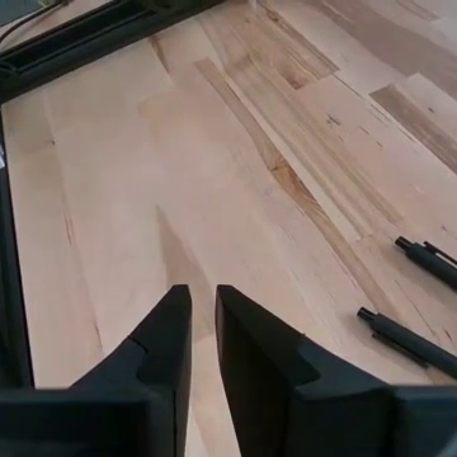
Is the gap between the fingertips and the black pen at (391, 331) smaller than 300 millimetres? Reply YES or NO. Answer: YES
